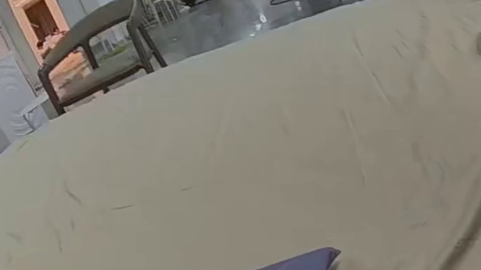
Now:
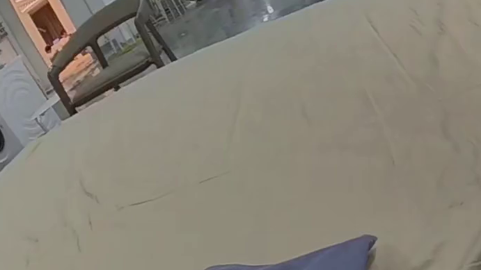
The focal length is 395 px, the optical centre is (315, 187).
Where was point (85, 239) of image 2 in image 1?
[66, 240]
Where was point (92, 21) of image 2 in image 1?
[85, 20]
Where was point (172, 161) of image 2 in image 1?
[154, 168]
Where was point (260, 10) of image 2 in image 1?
[253, 18]
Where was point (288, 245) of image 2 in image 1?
[258, 256]
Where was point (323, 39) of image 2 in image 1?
[308, 56]
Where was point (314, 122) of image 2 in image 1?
[291, 138]
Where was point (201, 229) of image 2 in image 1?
[177, 236]
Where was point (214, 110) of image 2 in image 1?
[198, 120]
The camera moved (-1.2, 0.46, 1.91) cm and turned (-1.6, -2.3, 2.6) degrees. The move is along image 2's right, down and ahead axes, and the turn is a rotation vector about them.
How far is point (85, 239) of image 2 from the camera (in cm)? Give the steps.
Same point in image 1: (66, 240)
Lens distortion: too large to triangulate
Depth by eye ≈ 50.6 cm
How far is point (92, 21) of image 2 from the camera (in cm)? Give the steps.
Same point in image 1: (85, 20)
Lens distortion: too large to triangulate
Depth by eye ≈ 193.4 cm
